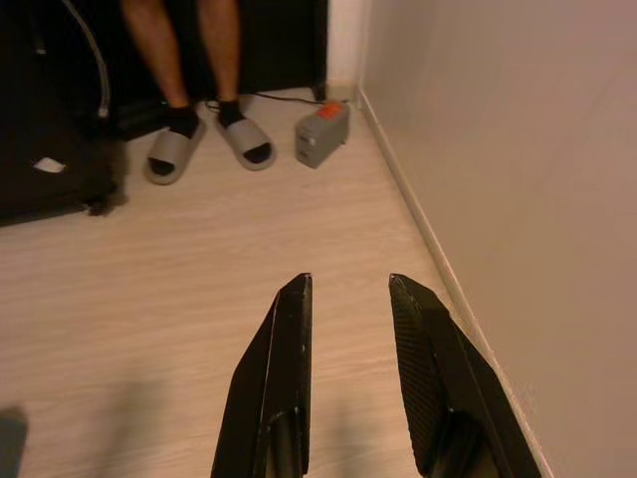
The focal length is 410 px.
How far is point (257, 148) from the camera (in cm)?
114.8
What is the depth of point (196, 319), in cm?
88.5
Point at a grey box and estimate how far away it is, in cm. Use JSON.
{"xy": [322, 131], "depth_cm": 108.9}
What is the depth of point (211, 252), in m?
0.985
